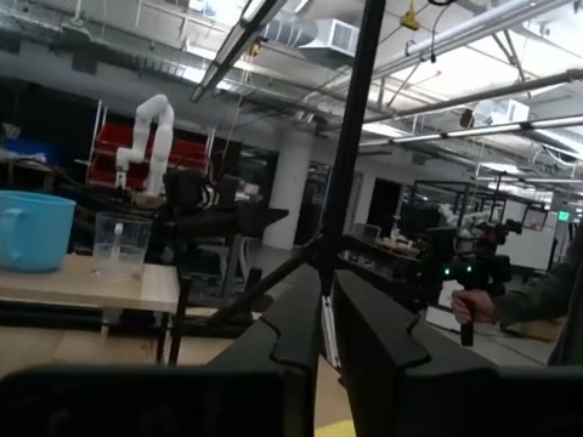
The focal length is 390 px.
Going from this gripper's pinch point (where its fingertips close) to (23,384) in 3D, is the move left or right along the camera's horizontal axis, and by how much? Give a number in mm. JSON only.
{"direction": "left", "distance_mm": 36}

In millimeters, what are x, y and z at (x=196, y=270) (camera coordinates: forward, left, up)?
(2806, 676, -368)

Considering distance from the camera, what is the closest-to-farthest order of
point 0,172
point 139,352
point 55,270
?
point 55,270 < point 139,352 < point 0,172

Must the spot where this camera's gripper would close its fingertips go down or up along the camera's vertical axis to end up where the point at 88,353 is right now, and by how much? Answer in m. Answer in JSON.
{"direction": "down", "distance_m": 0.194}

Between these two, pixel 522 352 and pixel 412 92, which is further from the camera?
pixel 412 92

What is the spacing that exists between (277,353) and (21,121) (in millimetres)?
4816

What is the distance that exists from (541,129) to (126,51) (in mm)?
4509

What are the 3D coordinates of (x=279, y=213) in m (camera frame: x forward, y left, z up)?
(0.776, 0.022, 0.010)

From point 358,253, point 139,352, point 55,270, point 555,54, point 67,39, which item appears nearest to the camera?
point 55,270

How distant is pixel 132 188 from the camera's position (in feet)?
8.484

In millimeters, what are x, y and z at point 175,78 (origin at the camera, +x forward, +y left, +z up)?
(4534, 1328, 1608)

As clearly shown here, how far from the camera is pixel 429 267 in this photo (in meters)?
0.906

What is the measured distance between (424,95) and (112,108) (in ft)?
11.680

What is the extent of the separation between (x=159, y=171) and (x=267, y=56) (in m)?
2.634

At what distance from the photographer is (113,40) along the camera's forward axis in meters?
4.206

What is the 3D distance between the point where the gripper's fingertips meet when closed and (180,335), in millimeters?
433

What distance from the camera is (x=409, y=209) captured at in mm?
4807

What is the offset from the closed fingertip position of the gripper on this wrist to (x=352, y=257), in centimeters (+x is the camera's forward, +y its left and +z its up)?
(83.6, -13.6, -7.5)

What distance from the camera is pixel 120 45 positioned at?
4.221 meters

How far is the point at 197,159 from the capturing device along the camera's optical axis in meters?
4.409

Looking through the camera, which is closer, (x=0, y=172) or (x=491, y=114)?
(x=0, y=172)

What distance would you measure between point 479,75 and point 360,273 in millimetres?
3911

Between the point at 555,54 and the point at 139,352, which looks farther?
the point at 555,54

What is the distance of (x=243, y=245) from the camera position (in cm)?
271.2

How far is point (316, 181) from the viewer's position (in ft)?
16.348

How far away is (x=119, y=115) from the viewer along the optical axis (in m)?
4.323

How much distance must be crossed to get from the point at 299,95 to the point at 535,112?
266.6cm
